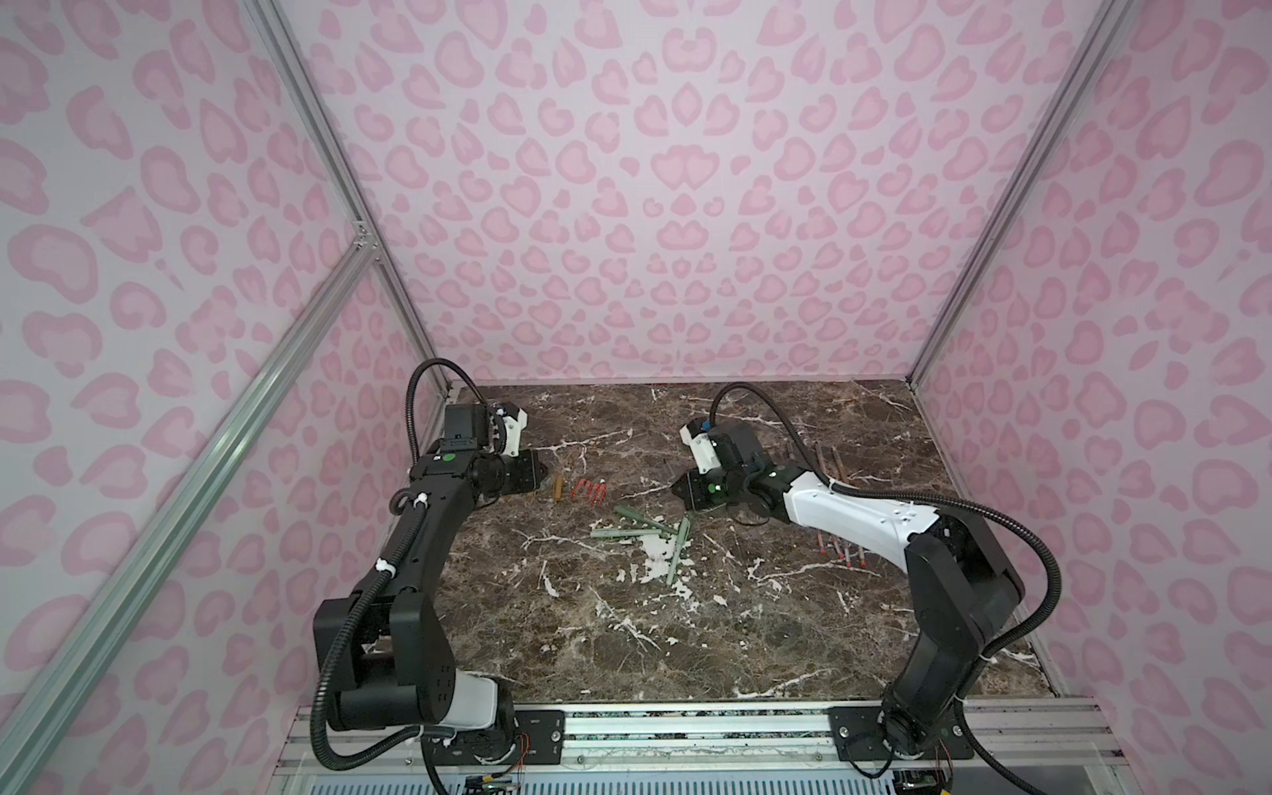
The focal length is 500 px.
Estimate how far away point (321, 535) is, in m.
0.85
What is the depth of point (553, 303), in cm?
110.4
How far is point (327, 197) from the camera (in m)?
0.85
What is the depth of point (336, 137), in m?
0.83
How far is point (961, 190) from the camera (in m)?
0.92
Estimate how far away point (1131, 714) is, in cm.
72.5
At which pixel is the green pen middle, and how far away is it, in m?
(635, 513), 0.996 m
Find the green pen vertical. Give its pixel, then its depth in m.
(684, 529), 0.969 m
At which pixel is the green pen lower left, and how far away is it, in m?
(598, 532), 0.965 m
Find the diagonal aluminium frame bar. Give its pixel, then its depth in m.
(159, 530), 0.542 m
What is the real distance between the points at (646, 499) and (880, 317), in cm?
67.7
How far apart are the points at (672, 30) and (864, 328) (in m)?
0.72
